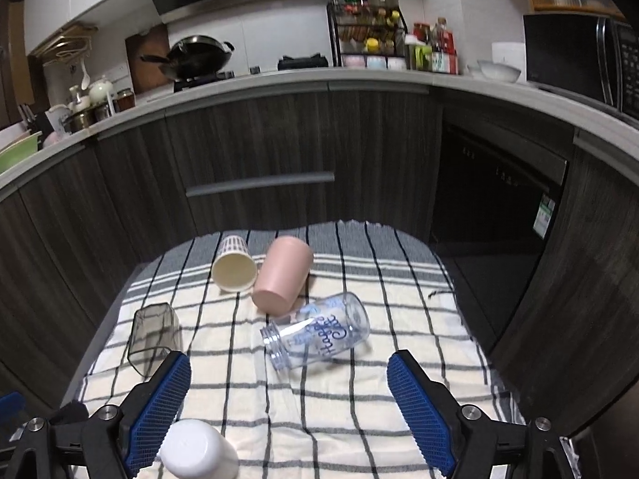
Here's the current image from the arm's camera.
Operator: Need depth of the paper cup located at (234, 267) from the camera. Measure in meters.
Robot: 0.444
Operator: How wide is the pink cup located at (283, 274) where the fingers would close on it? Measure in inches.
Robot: 2.6
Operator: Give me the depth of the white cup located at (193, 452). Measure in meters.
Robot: 0.205
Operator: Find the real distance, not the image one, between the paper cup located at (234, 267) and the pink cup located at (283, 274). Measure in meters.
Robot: 0.092
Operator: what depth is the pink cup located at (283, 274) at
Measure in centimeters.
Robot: 39.8
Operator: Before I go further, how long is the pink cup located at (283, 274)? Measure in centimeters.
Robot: 12.1
